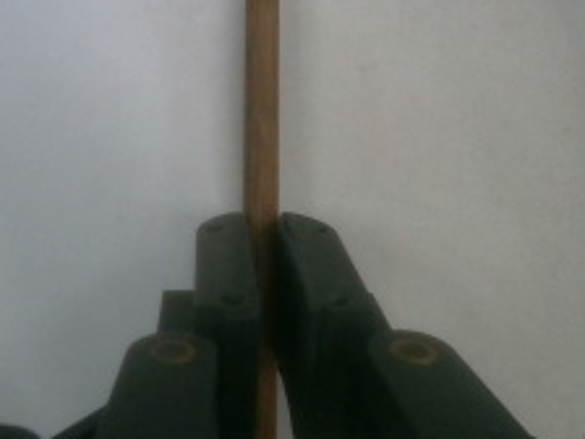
- What's the distance to the point at (74, 210) from the camera position (cm)?
- 11.4 cm
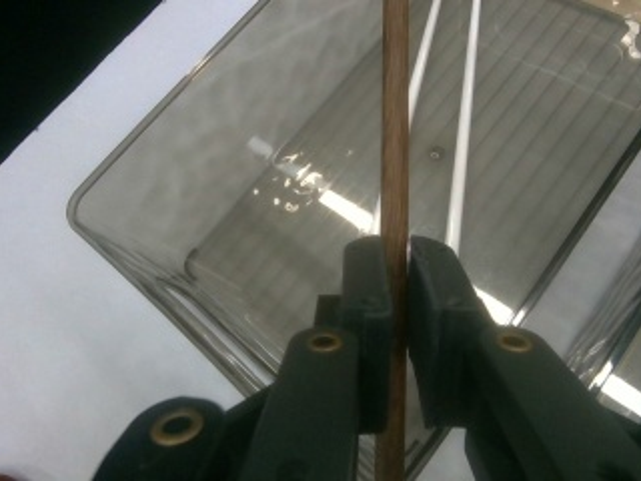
- What's the distance to the point at (285, 301) from the camera position (cm)?
- 21.5 cm
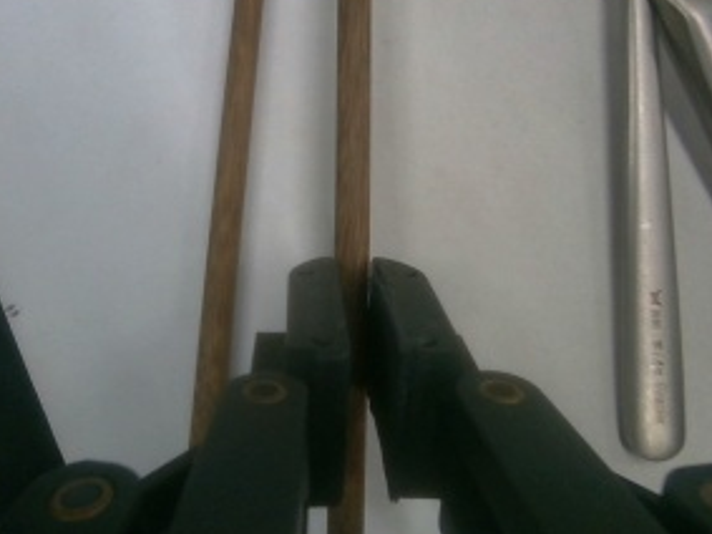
- What's the distance to the point at (285, 59) from the camera position (cm)?
- 12.2 cm
